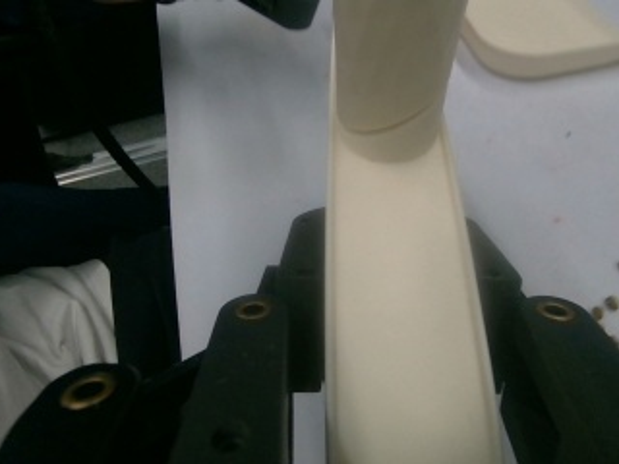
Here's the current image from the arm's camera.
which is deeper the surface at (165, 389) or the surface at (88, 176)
The surface at (88, 176).
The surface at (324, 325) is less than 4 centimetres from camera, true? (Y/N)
N.
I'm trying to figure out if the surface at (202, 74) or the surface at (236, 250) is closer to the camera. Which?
The surface at (236, 250).
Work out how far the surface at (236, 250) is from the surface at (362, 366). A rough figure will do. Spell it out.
Fifteen centimetres.
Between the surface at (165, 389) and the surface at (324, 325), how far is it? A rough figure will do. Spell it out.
Three centimetres.
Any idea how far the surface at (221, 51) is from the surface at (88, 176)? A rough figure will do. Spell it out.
Eighty-three centimetres.
